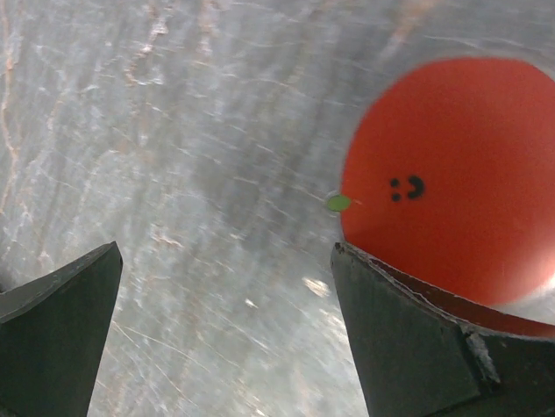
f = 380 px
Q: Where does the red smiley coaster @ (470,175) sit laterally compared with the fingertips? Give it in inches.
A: Roughly 3 in to the right for the red smiley coaster @ (470,175).
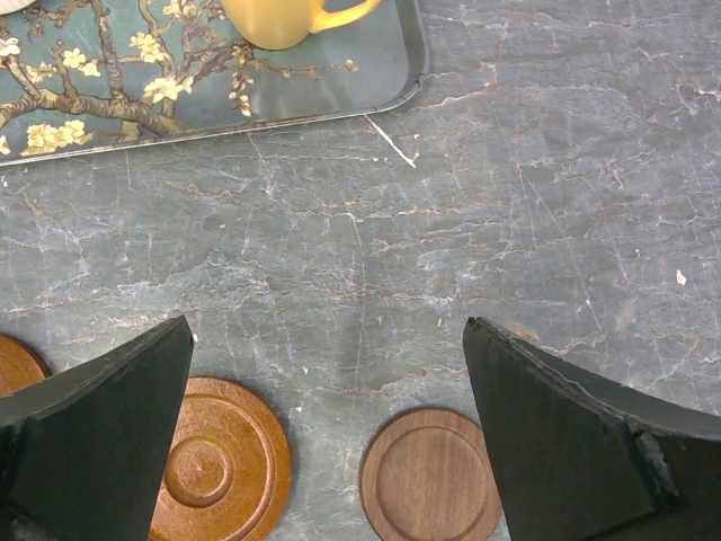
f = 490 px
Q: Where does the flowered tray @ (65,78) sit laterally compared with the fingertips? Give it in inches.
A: Roughly 7 in to the left for the flowered tray @ (65,78).
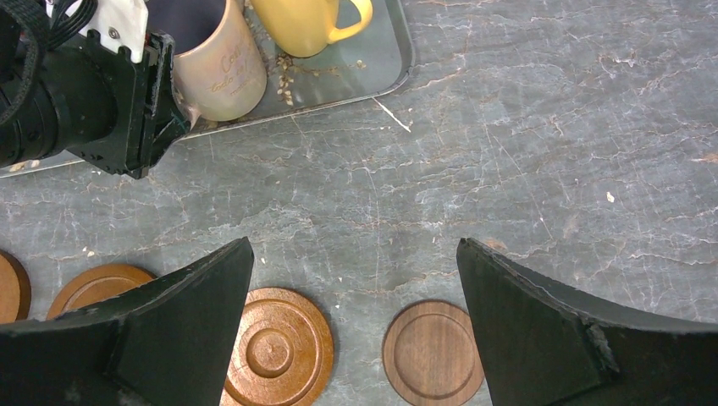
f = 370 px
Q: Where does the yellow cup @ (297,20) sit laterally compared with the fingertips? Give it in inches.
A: Roughly 2 in to the left for the yellow cup @ (297,20).
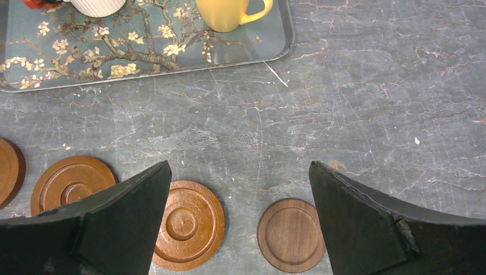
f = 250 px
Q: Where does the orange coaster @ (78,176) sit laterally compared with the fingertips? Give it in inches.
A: Roughly 8 in to the left for the orange coaster @ (78,176).
